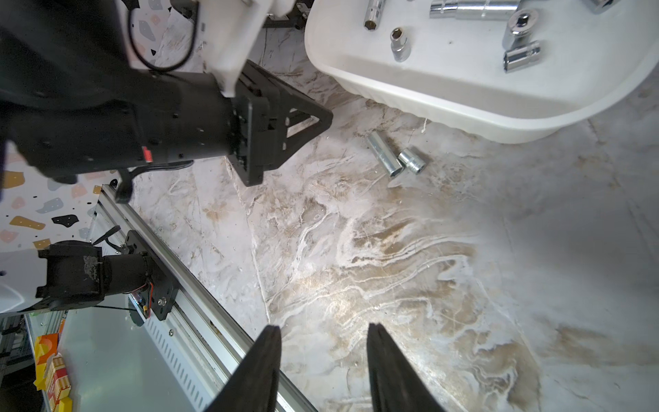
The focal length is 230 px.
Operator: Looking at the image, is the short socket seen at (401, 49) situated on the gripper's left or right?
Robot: right
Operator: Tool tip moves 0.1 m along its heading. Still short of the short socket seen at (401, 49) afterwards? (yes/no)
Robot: yes
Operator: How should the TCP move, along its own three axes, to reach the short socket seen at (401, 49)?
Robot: right 0.075 m; up 0.114 m; forward 0.209 m
